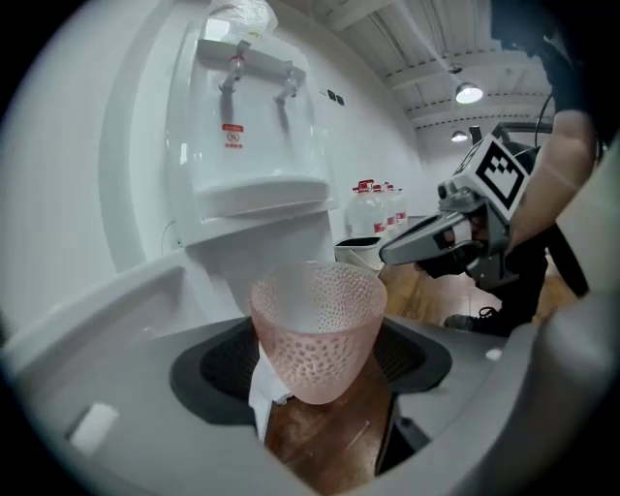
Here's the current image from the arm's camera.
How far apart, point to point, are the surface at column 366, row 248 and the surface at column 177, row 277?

69.3 cm.

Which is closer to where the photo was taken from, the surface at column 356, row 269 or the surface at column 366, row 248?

The surface at column 356, row 269.

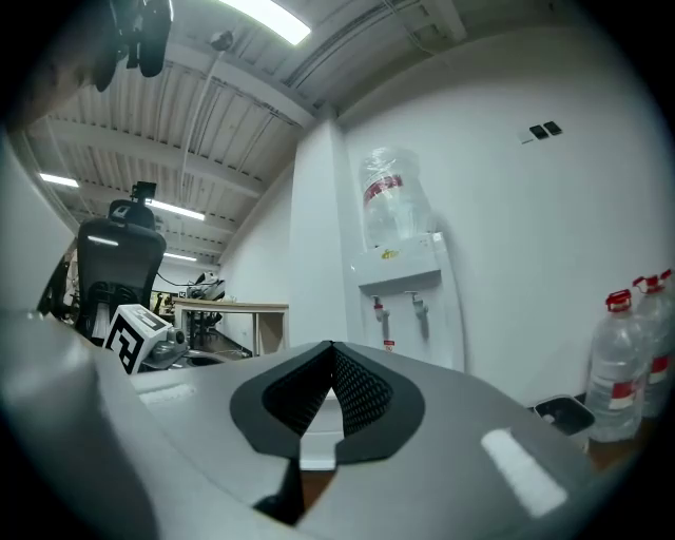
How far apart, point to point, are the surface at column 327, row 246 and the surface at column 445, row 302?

70.8 cm.

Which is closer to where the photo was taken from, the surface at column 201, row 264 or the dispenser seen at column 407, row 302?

The dispenser seen at column 407, row 302.

